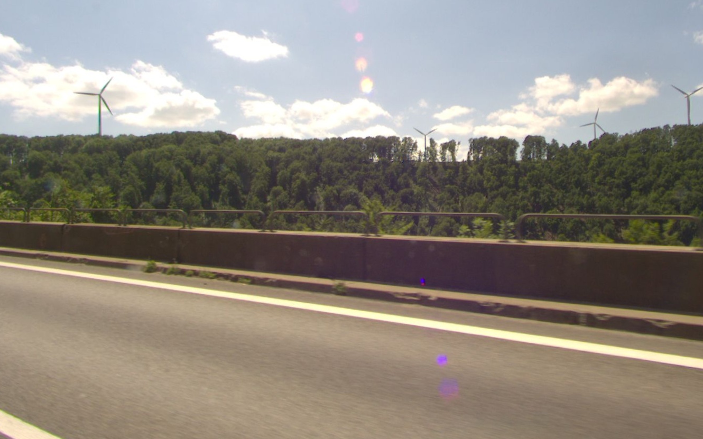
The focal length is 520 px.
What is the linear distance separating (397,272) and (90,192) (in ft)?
90.5

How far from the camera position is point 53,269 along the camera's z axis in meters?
11.8

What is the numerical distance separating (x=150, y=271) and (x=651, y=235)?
38.7ft

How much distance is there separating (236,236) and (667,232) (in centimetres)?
1133

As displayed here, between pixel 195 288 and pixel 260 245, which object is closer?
pixel 195 288

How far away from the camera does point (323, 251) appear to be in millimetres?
9290

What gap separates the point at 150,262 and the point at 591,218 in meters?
8.71

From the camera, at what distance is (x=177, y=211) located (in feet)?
39.7

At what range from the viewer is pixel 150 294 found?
865 centimetres

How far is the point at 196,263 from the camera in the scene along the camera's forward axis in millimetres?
11424

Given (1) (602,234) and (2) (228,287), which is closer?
(2) (228,287)

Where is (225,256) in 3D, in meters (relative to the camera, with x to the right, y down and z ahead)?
(-2.53, 0.71, 10.88)

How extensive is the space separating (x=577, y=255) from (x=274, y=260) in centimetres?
559

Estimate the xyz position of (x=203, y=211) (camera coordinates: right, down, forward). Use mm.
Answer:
(-3198, -177, 11663)

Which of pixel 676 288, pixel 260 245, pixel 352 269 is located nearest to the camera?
pixel 676 288

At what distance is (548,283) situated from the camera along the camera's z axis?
6.89m

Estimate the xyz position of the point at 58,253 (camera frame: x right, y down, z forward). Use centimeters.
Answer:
(-736, 79, 1386)

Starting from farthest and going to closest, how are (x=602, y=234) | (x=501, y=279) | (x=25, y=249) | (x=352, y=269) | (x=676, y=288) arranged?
1. (x=25, y=249)
2. (x=602, y=234)
3. (x=352, y=269)
4. (x=501, y=279)
5. (x=676, y=288)

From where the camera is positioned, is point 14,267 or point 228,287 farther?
point 14,267

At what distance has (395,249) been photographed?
840 centimetres

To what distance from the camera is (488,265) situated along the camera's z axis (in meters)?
7.41

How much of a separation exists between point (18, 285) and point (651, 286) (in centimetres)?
1019

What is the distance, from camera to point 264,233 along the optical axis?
10223mm
